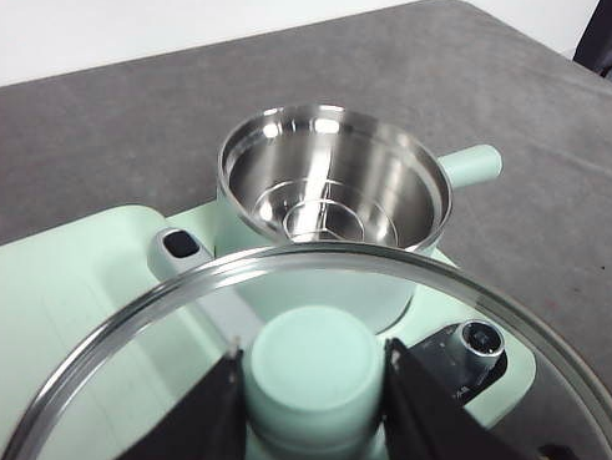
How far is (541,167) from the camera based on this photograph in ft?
2.185

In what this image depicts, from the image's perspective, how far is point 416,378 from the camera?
0.101 m

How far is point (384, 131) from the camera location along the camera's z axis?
419mm

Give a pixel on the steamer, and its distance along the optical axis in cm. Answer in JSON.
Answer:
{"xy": [337, 195], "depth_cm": 44.4}

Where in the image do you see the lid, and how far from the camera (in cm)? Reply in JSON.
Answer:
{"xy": [131, 363], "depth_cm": 31.7}

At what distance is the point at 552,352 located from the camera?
0.159 m

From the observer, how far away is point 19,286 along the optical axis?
0.344 metres

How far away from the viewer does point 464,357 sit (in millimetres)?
366

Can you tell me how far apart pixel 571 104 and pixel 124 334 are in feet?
2.530

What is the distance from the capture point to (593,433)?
0.143 meters

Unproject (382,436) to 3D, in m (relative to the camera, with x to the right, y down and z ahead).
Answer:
(0.016, 0.043, 0.118)

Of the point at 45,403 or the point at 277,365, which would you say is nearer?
the point at 277,365

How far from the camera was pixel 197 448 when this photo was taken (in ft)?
0.278

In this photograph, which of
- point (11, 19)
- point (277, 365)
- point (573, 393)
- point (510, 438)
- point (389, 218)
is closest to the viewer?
point (277, 365)

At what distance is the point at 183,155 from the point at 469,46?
512 mm

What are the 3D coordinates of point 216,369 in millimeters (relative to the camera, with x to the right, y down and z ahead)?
(-17, 26, 108)

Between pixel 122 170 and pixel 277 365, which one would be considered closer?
pixel 277 365

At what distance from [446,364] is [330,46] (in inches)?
21.92

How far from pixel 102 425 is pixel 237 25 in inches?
24.06
